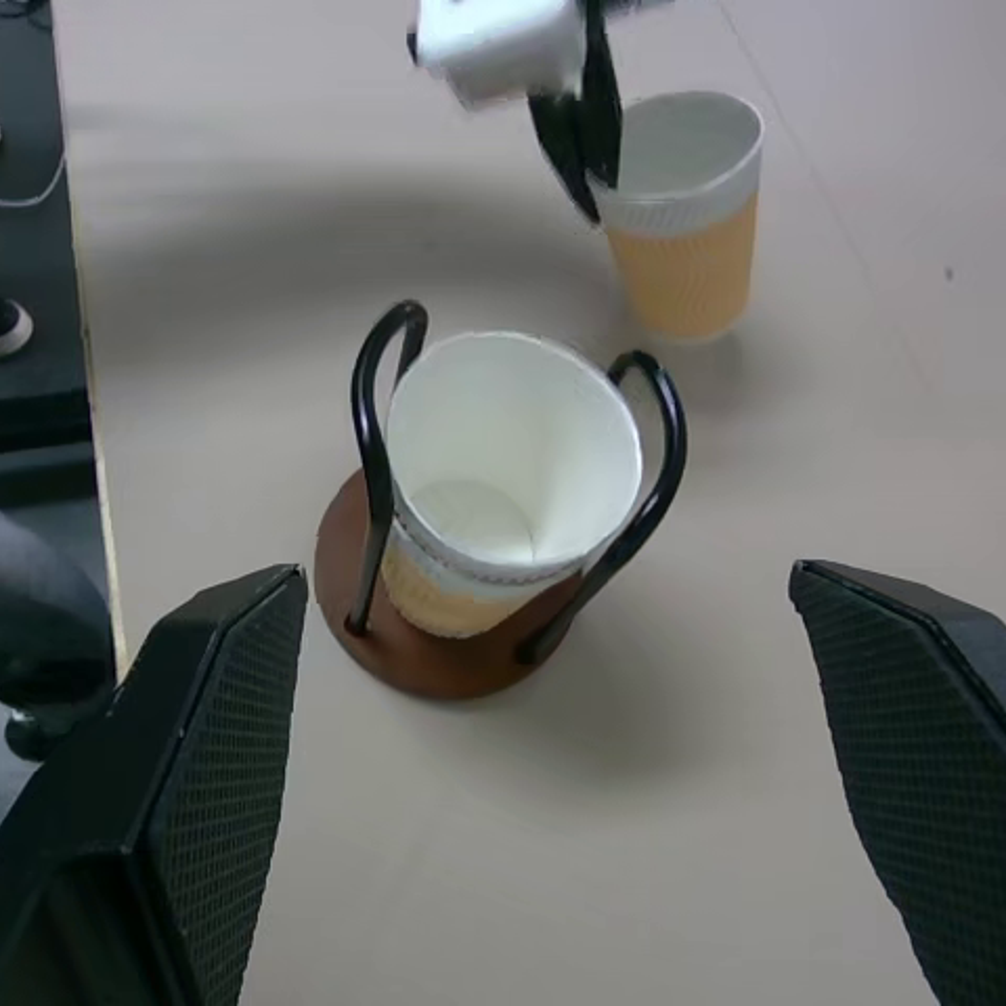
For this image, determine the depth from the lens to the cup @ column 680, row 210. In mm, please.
319 millimetres.
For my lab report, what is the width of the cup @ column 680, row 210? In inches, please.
2.5 inches.
